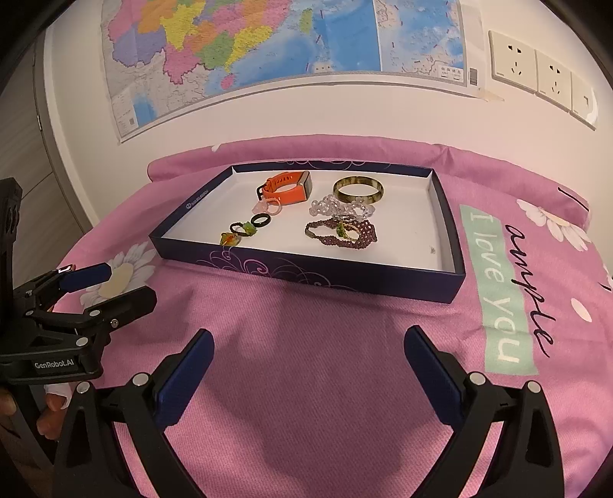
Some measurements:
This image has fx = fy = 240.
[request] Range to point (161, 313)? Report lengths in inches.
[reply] 6.9in.
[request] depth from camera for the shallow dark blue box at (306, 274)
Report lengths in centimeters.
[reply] 17.3cm.
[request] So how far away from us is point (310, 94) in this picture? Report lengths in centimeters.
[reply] 31.2cm.
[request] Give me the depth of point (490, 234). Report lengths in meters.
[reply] 0.191m.
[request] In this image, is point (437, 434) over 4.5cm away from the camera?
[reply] Yes.
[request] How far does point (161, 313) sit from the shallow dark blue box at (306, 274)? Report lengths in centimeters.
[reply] 13.4cm.
